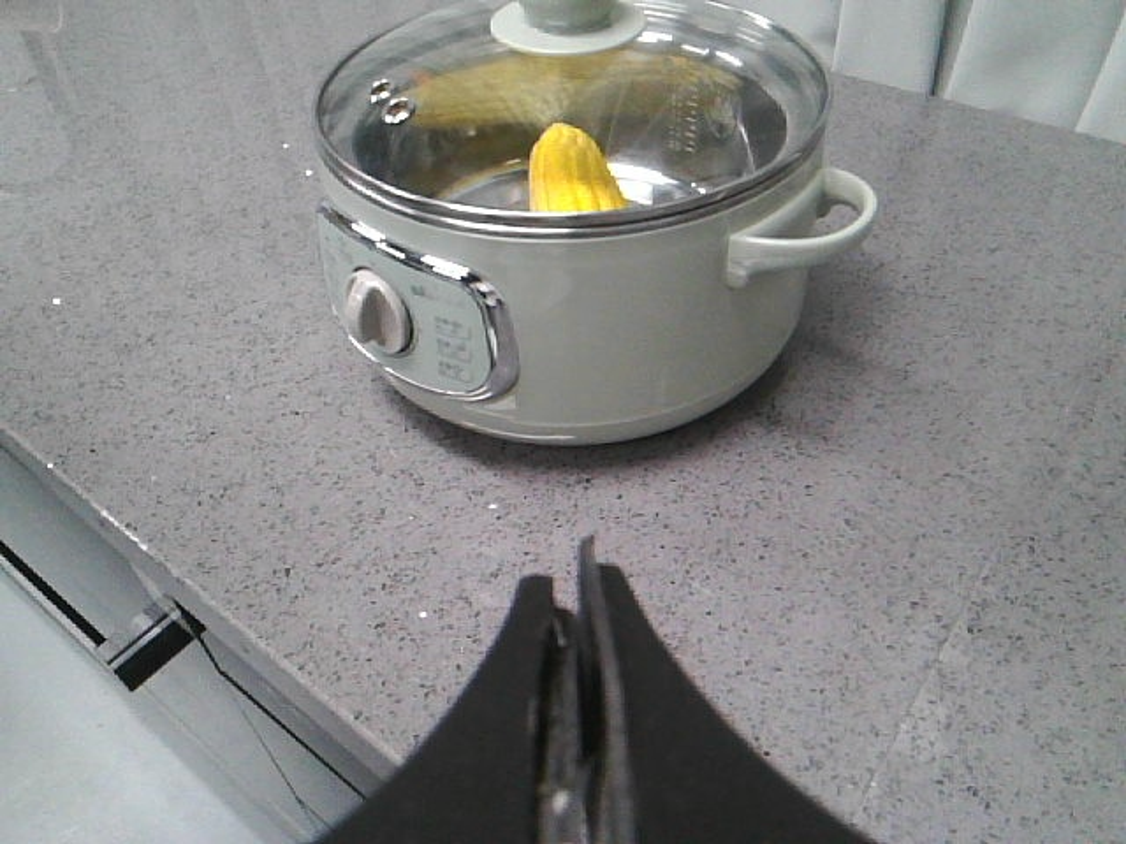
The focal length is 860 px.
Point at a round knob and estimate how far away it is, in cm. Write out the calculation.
Location: (377, 317)
Opposite edges: (349, 289), (407, 347)
Apparent size = √((407 − 349)² + (347 − 289)²) = 82 px
Physical size ≈ 3.7 cm
Depth = focal length × physical size ÷ apparent size = 860 × 3.7 ÷ 82 = 38.8 cm
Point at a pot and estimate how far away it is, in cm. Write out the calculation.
Location: (541, 326)
Opposite edges: (319, 229), (874, 212)
Apparent size = √((874 − 319)² + (229 − 212)²) = 555 px
Physical size ≈ 23.7 cm
Depth = focal length × physical size ÷ apparent size = 860 × 23.7 ÷ 555 = 36.7 cm
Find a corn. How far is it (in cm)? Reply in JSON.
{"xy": [569, 174], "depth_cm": 43.8}
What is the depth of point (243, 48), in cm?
81.5
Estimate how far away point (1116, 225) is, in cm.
55.3
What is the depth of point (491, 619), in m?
0.363
